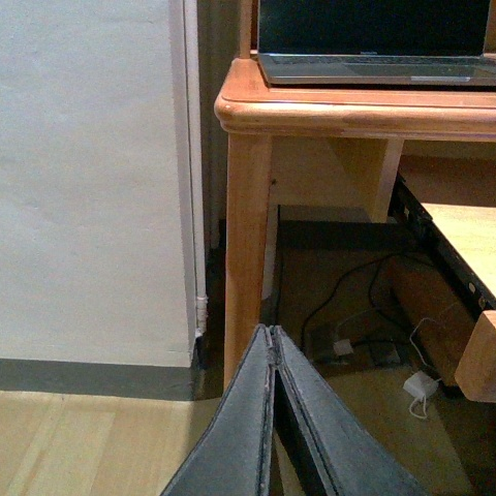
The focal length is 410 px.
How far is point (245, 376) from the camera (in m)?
0.08
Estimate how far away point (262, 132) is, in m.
0.33
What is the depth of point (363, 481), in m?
0.06
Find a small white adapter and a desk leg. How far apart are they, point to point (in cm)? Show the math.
Small white adapter: pixel (422, 386), depth ≈ 98.8 cm
Desk leg: pixel (249, 152), depth ≈ 34.8 cm
Difference in the image plane ≈ 60.4 cm
Depth difference = 98.8 − 34.8 = 64.0 cm
Distance = √(difference in the image plane² + depth difference²) = √(60.4² + 64.0²) = 88.0 cm
